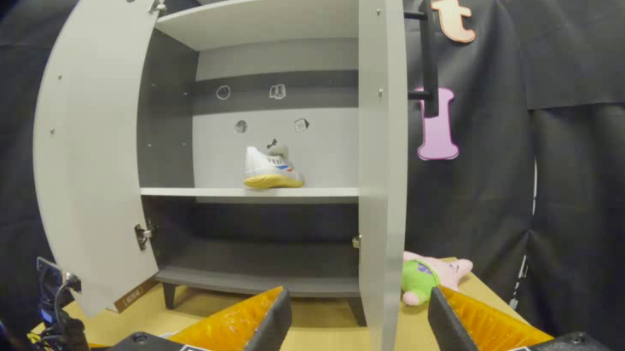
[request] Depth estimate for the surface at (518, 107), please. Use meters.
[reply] around 0.841 meters
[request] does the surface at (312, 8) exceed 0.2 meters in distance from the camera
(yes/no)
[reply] yes
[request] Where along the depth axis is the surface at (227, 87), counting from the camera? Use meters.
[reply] around 0.735 meters
